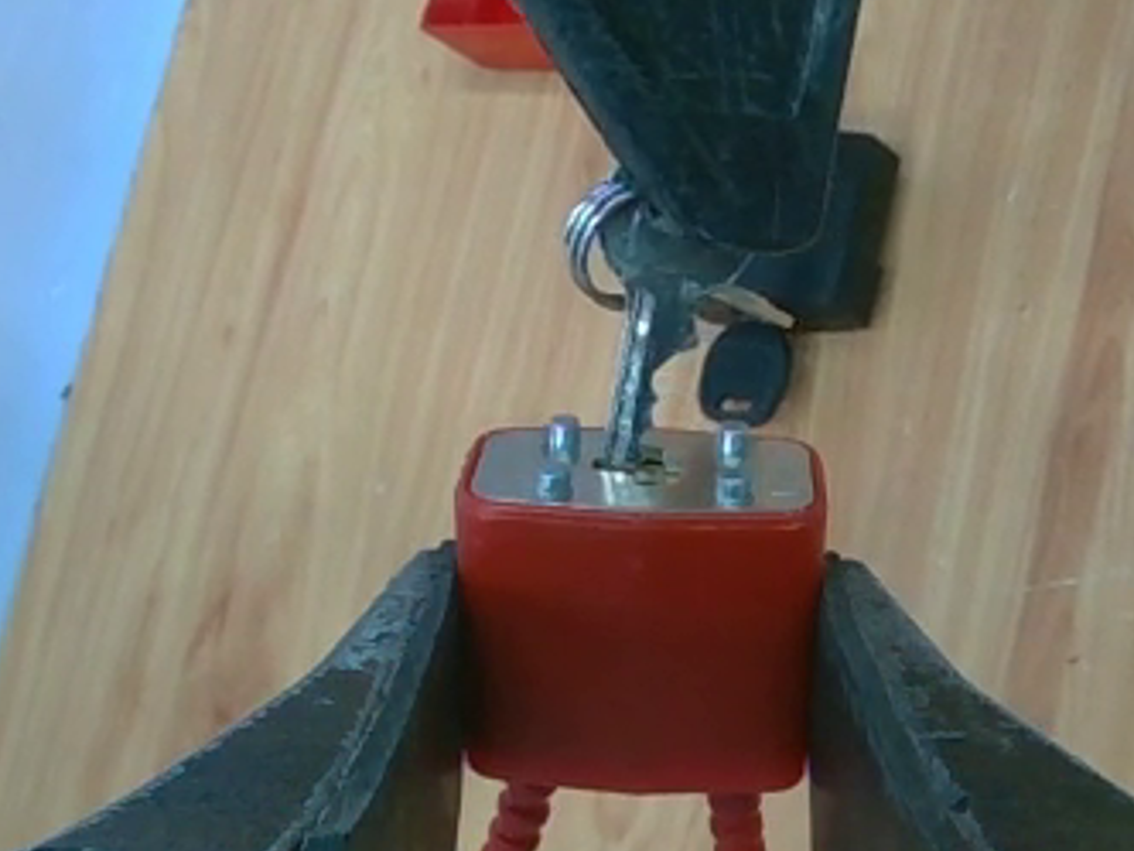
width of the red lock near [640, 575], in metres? roughly 0.031 metres
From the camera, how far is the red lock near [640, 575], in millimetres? roughly 130 millimetres
